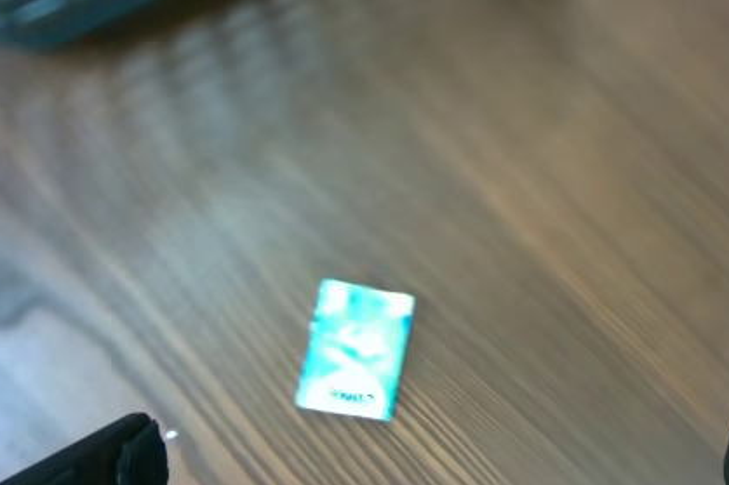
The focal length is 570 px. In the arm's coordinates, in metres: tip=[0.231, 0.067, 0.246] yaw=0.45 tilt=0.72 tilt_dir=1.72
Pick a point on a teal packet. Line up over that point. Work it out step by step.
Teal packet: at (354, 348)
Spot straight below the gripper: (338, 393)
Error right in the picture ≈ 0.008 m
Error up in the picture ≈ 0.025 m
Picture right, in the arm's axes = (cos(yaw), sin(yaw)) = (cos(0.45), sin(0.45)) = (0.900, 0.435)
Picture up, in the arm's axes = (-sin(yaw), cos(yaw)) = (-0.435, 0.900)
Move = error right × picture right + error up × picture up = 0.008 × (0.900, 0.435) + 0.025 × (-0.435, 0.900) = (-0.004, 0.026) m
New position = tip + move = (0.231, 0.067) + (-0.004, 0.026) = (0.227, 0.093) m
Length of the move = √((-0.004)² + 0.026²) = 0.026 m
Lined up before moving (within 0.02 m)? 0.026 ≥ 0.02, so no
